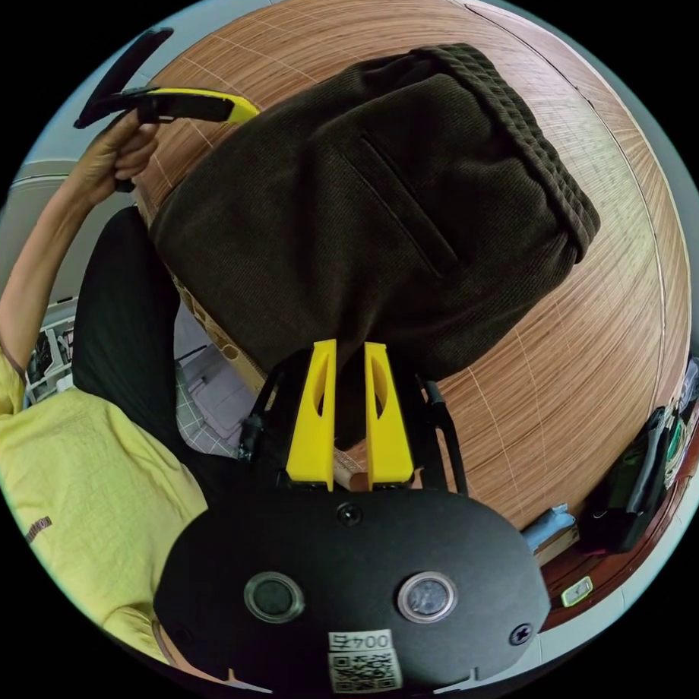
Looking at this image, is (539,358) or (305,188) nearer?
(305,188)

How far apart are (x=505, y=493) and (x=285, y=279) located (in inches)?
18.61

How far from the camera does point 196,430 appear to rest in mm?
388

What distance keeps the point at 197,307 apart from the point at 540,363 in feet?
1.333

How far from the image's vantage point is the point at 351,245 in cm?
13.1

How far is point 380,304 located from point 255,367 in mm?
150

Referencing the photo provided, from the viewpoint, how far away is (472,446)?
0.743 ft

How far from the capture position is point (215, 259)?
134 mm

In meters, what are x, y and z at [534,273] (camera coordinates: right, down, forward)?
(0.116, -0.048, 0.097)

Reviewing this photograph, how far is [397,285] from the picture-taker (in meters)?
0.137

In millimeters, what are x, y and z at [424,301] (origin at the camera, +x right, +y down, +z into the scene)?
(50, -32, 133)

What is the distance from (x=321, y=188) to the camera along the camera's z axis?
11.2 cm

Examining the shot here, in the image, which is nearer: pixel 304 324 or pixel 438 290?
pixel 438 290

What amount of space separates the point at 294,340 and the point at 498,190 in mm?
177

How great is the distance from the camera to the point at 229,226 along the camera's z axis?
123 mm

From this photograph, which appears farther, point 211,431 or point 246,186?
point 211,431

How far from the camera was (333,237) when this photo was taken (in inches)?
5.04

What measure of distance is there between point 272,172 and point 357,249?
80 mm

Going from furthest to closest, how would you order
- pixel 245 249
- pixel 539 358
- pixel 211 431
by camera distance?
1. pixel 211 431
2. pixel 539 358
3. pixel 245 249

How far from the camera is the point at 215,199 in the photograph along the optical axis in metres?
0.112

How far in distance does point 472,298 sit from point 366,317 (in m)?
0.072

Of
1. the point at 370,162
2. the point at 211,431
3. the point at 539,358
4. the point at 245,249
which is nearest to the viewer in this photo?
the point at 370,162

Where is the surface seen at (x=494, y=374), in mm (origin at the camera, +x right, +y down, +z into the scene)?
(155, 27, 194)
